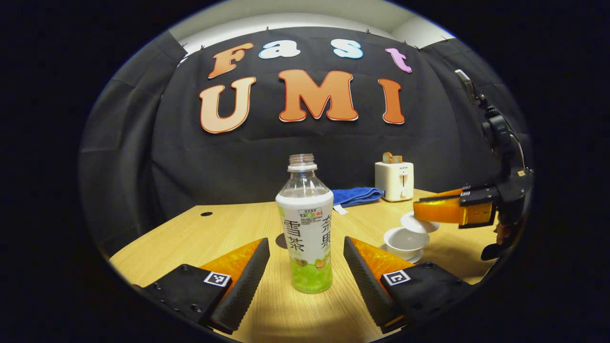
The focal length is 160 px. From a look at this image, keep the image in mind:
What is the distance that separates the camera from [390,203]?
55.2cm

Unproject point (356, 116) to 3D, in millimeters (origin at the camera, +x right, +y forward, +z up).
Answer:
(236, 619, 297)

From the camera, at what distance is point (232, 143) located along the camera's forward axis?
1.985 ft

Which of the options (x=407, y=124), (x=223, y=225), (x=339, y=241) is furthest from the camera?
(x=407, y=124)

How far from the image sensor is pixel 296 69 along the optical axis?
563mm

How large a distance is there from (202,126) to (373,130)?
0.809 meters

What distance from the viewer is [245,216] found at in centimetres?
53.7

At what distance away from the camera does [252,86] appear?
566 mm

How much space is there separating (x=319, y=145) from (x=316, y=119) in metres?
0.132

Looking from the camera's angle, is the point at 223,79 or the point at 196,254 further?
the point at 223,79

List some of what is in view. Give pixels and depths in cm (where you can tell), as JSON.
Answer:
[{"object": "uncapped water bottle", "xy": [306, 228]}, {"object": "open teacup", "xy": [406, 240], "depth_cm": 22.6}, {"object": "wooden table", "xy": [228, 224], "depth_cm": 47.4}]

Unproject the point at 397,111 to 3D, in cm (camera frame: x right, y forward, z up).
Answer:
(48.4, 61.8, 37.2)

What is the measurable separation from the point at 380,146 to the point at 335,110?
0.284 meters

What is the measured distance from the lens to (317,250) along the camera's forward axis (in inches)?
6.09

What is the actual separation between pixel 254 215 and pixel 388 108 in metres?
0.826

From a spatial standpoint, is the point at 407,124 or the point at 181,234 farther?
the point at 407,124

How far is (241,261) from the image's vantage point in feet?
0.306

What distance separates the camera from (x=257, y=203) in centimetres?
68.1
